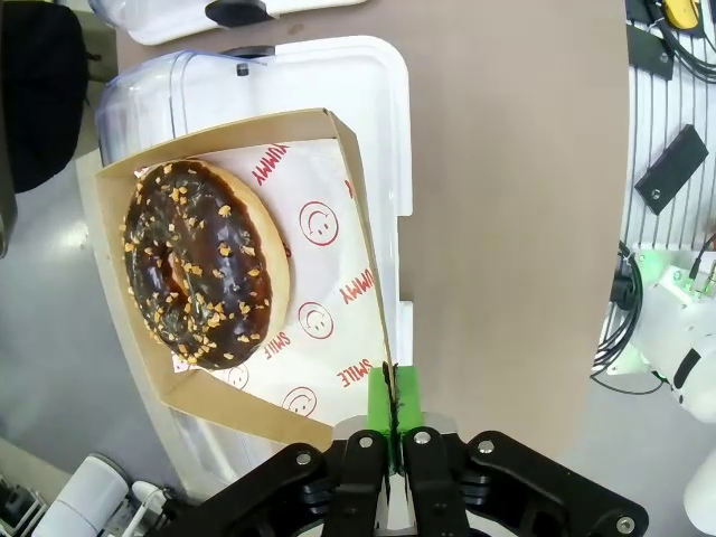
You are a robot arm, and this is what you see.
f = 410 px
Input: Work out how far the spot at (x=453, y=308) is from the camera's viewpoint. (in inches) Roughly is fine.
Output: 18 inches.
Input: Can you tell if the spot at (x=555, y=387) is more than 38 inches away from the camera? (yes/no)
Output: no
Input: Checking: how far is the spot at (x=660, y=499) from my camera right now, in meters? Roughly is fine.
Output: 1.55 meters or so.
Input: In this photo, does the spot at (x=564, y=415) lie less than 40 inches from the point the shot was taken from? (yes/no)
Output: yes
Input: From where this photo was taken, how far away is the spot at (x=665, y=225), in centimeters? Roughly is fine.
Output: 51 centimeters from the camera.
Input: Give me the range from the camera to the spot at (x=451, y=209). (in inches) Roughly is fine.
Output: Its depth is about 17 inches.
